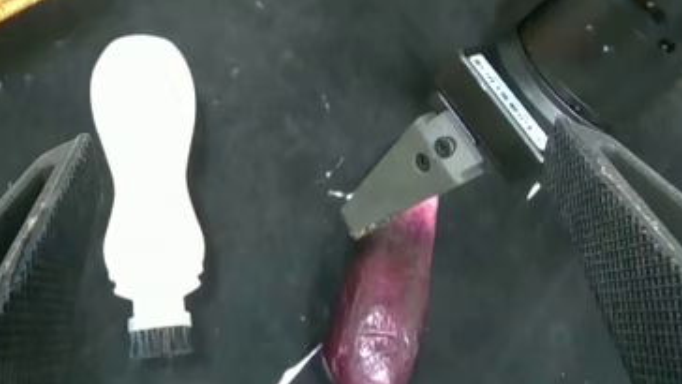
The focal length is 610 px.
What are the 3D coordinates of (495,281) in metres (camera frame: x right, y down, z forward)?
(0.085, 0.050, 0.352)

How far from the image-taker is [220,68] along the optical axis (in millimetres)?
322

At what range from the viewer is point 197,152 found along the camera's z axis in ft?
0.979

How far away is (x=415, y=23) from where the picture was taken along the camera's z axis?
398 mm

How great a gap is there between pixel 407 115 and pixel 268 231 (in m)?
0.120

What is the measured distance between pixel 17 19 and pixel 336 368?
9.04 inches

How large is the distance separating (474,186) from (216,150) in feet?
0.519

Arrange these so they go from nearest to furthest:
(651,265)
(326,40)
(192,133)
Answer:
(651,265), (192,133), (326,40)

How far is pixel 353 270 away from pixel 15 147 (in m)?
0.168

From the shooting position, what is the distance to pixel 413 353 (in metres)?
0.278

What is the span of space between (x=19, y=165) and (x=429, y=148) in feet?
0.604

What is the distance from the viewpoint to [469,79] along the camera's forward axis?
209 millimetres

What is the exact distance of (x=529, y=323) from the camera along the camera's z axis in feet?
1.155

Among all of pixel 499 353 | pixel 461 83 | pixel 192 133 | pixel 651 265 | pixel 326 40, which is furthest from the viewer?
pixel 326 40

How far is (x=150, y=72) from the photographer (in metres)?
0.278

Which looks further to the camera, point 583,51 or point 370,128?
point 370,128

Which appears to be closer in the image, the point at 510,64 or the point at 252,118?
the point at 510,64

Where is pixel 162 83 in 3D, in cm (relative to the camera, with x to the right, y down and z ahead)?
(-8.5, -5.2, 27.9)

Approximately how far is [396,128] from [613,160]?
0.820 ft

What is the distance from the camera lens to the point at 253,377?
0.893 ft

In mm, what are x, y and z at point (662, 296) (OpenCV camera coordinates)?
(47, 15, 95)

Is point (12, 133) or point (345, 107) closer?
point (12, 133)

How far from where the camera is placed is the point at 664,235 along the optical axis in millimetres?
98
